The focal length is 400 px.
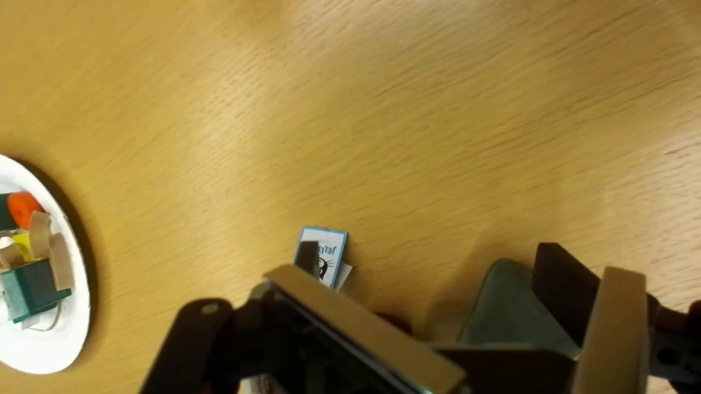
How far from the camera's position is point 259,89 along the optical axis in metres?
0.262

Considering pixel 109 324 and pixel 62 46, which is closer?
pixel 62 46

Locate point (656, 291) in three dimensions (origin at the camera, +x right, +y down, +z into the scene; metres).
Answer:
(0.150, 0.046, 0.199)

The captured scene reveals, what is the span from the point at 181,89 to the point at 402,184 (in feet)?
0.575

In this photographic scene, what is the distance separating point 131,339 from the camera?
36.2cm

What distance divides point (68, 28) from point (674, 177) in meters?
0.418

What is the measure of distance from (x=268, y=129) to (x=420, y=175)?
10.6 centimetres

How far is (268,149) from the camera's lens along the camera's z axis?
10.57 inches

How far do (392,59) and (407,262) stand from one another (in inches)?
4.71

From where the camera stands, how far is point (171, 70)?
0.944 ft

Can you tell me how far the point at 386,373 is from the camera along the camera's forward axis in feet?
0.252

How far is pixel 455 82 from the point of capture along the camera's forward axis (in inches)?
8.45

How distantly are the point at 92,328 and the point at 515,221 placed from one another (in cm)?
38.8

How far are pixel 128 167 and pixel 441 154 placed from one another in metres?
0.251

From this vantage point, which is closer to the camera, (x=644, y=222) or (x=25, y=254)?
(x=644, y=222)

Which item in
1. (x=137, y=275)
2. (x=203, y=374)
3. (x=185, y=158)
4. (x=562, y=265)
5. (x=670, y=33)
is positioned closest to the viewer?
(x=203, y=374)

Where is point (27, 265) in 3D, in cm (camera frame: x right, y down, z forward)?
(-28.5, 5.9, 35.3)

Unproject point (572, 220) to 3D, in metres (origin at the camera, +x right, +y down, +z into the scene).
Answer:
(0.113, 0.011, 0.207)

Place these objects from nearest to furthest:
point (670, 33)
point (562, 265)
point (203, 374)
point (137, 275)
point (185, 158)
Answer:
point (203, 374)
point (562, 265)
point (670, 33)
point (185, 158)
point (137, 275)

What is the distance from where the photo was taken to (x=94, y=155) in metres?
0.338

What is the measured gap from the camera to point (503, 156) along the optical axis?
8.39 inches

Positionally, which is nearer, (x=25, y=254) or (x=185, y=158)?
(x=185, y=158)

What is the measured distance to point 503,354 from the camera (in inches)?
3.66
